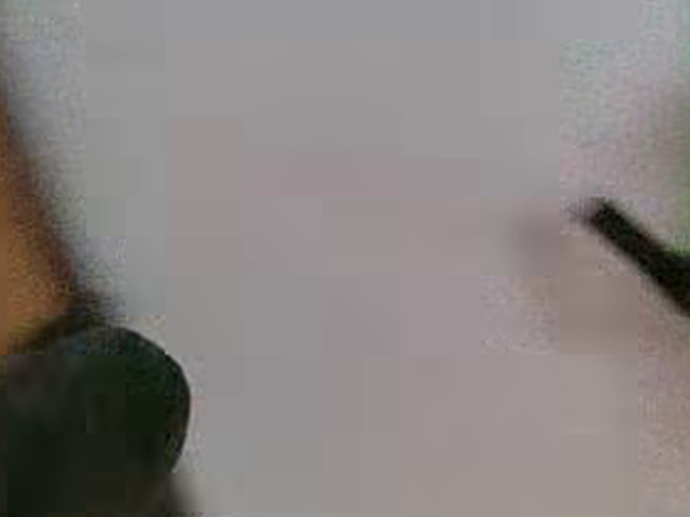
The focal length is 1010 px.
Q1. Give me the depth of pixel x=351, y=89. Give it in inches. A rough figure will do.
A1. About 16 in

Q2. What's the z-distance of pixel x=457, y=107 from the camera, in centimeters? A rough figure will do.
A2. About 38 cm

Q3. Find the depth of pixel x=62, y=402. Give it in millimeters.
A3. About 82 mm

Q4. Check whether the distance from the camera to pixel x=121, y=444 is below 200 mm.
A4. Yes

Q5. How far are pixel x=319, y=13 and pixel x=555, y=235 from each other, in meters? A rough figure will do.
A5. About 0.12 m

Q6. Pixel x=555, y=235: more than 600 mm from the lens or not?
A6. No

